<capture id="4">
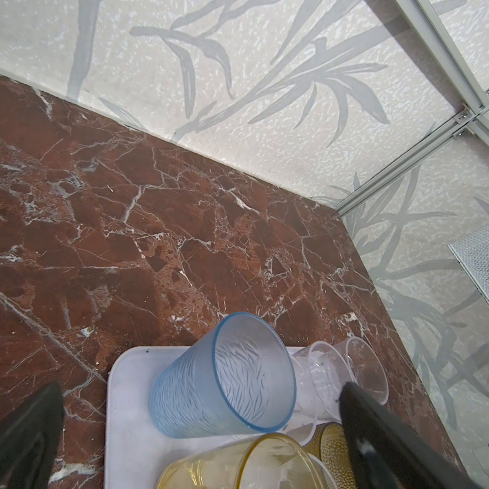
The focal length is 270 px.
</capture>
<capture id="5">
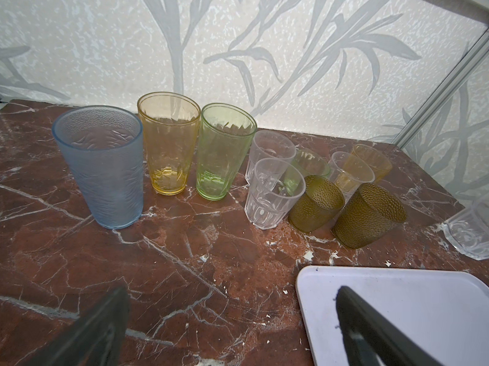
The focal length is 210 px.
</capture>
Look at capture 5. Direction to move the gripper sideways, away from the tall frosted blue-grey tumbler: right.
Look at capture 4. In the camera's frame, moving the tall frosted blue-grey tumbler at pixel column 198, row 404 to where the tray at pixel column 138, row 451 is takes 5.9 cm left, 7.2 cm down and 5.5 cm forward.
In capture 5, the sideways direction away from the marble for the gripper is right.
